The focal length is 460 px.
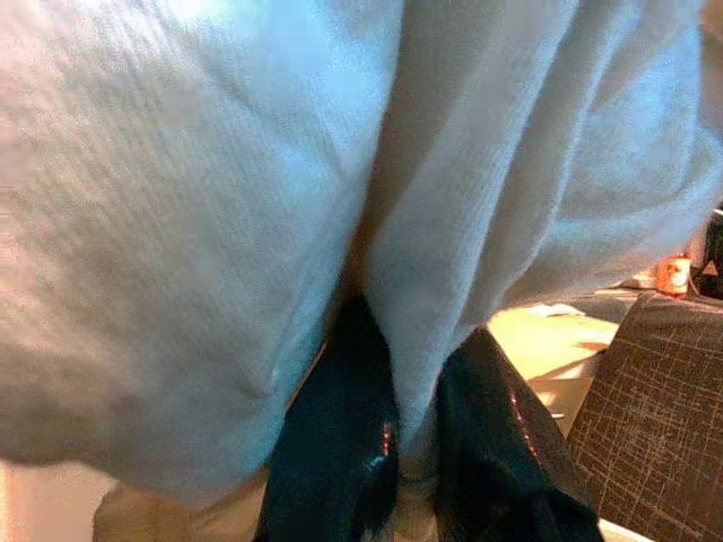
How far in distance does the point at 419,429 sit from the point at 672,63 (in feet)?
0.22

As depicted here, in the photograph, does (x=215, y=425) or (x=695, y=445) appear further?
(x=695, y=445)

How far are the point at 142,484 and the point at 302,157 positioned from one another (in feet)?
0.17

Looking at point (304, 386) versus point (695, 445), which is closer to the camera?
point (304, 386)

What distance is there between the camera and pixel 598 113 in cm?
6.5

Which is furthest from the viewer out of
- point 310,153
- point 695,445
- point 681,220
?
point 695,445

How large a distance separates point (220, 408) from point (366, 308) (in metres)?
0.03

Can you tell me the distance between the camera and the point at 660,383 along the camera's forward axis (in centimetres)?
56.9

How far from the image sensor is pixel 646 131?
0.227ft

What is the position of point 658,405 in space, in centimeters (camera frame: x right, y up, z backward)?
(36.7, -16.6, -56.3)

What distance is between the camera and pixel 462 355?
0.222ft

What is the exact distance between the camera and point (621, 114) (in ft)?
0.22

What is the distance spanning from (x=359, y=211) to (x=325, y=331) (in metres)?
0.02

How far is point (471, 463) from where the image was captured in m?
0.06

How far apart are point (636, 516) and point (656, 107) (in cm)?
64.8

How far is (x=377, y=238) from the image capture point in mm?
64

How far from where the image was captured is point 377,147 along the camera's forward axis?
64mm

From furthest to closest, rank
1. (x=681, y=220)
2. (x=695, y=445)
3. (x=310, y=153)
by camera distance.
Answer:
(x=695, y=445) → (x=681, y=220) → (x=310, y=153)

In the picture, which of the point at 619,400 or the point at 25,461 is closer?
the point at 25,461

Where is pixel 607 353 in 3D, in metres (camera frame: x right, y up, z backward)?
(0.356, -0.119, -0.662)

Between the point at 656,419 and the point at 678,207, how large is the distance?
1.982 ft

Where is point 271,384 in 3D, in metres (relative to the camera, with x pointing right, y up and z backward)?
(-0.013, -0.016, -0.064)

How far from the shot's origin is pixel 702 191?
0.252 feet
